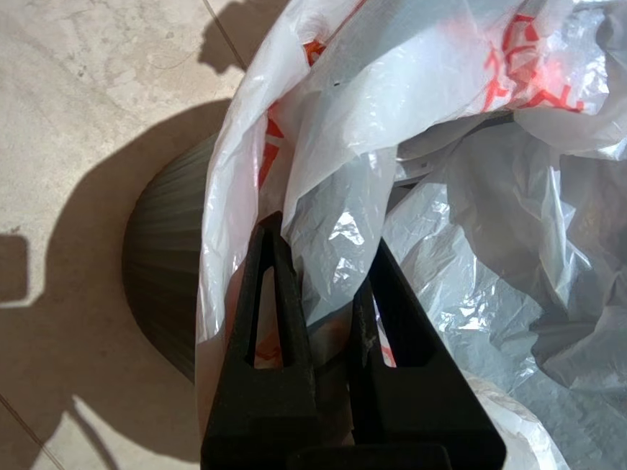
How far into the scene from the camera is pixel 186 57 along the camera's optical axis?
0.394 meters

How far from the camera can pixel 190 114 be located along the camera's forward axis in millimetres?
394

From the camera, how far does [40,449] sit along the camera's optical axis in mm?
328

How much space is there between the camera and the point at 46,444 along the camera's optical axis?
330 millimetres

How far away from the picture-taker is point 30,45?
1.098 ft

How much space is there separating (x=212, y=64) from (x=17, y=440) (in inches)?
13.22

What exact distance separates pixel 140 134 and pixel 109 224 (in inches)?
3.05

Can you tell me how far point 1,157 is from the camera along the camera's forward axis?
0.322m

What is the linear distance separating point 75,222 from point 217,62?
18.2cm

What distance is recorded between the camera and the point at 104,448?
0.350 meters

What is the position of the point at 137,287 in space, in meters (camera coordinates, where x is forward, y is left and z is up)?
(0.352, 0.137, -0.040)

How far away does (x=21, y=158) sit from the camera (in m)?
0.328

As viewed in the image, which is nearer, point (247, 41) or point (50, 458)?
point (50, 458)

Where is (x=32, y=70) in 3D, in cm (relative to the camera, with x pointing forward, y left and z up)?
(33.5, 21.0, 12.3)

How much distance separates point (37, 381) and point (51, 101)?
21.1 centimetres

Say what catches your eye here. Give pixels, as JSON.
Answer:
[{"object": "new bag", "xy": [344, 220]}]

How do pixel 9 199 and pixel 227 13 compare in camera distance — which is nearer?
pixel 9 199
